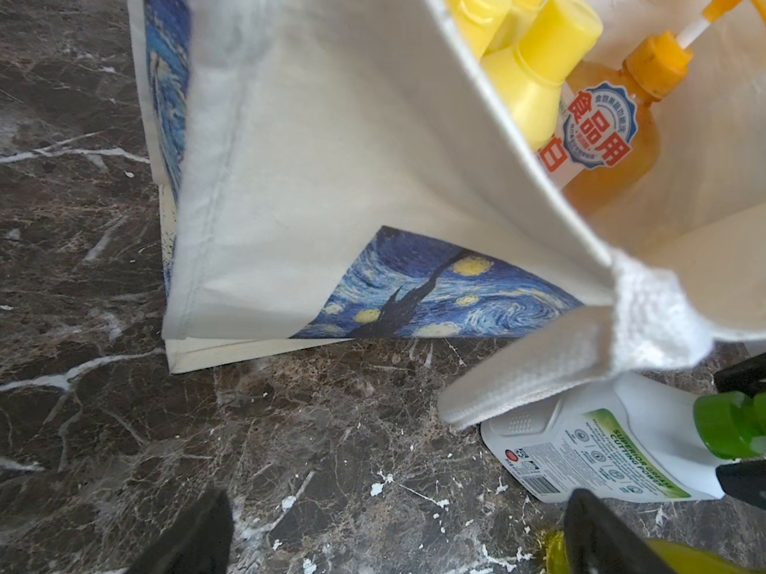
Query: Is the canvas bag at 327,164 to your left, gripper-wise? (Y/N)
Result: Y
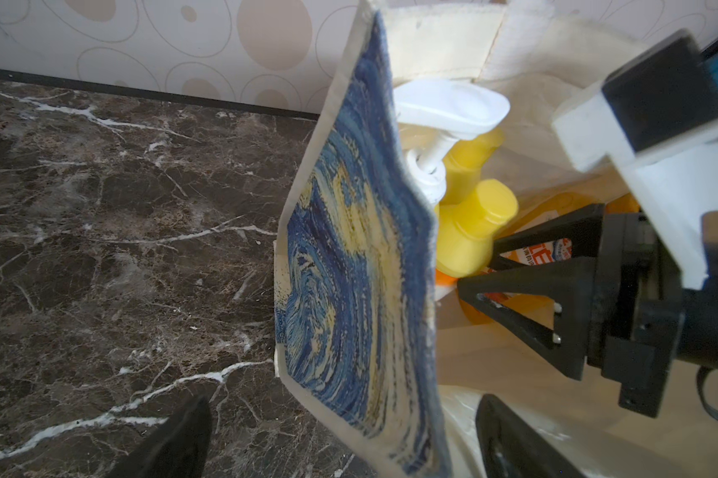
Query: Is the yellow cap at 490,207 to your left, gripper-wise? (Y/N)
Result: N
